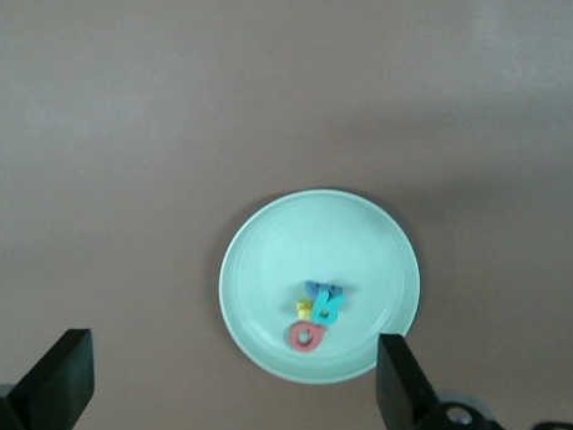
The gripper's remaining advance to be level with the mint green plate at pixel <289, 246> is 33.2 cm.
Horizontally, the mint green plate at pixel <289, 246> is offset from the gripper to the right.
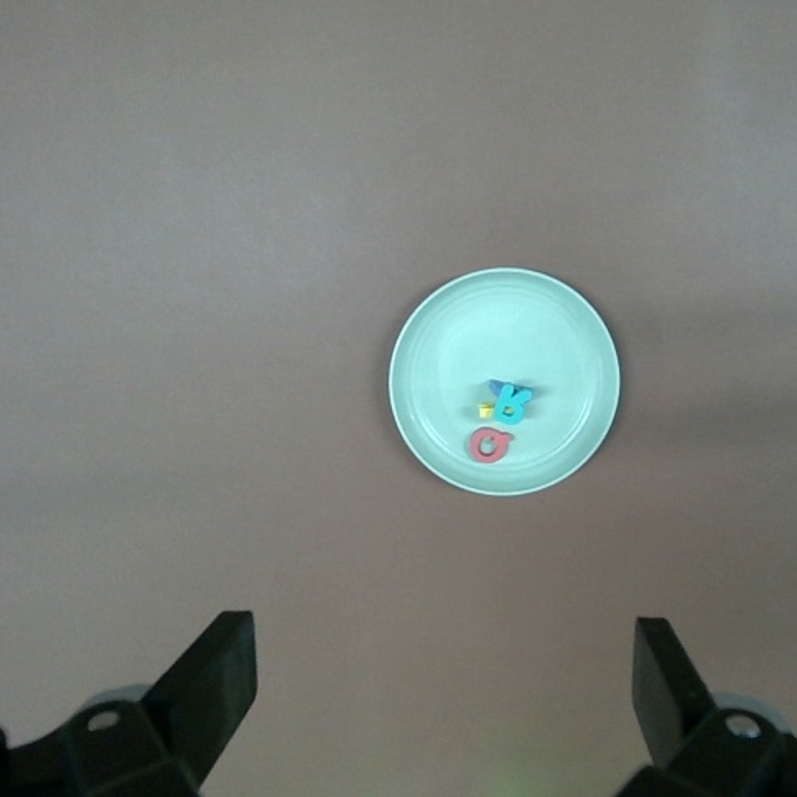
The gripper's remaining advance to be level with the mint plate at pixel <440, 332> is 41.5 cm.
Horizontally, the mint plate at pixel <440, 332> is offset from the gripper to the left.
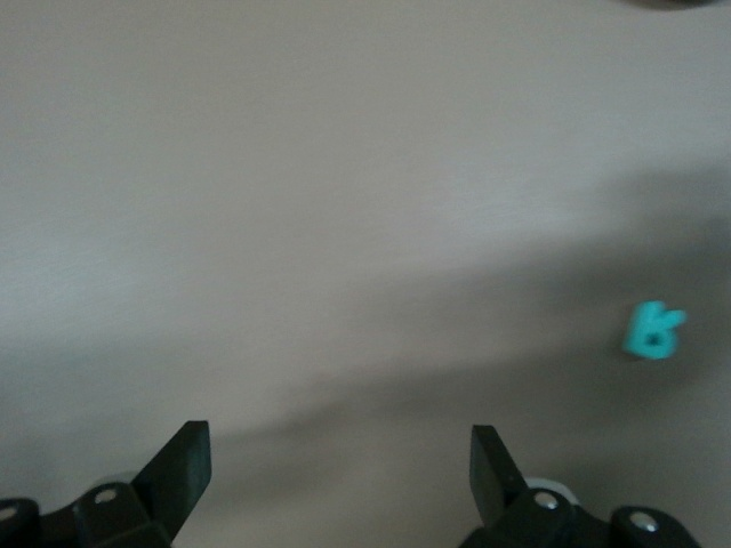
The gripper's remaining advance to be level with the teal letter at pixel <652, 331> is 11.4 cm.
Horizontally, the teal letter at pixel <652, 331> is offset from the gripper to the right.
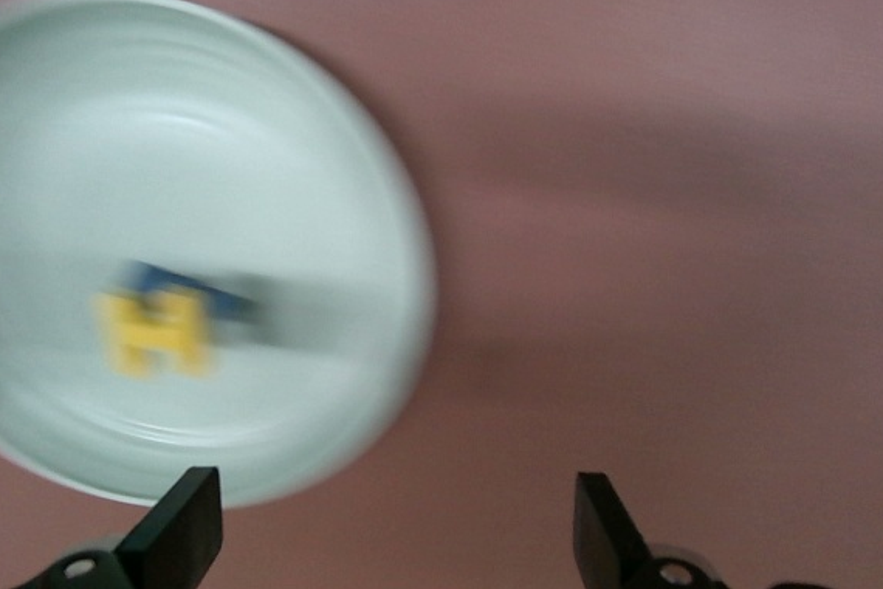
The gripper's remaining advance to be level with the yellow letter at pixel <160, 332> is 4.6 cm.
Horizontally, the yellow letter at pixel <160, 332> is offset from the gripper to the left.
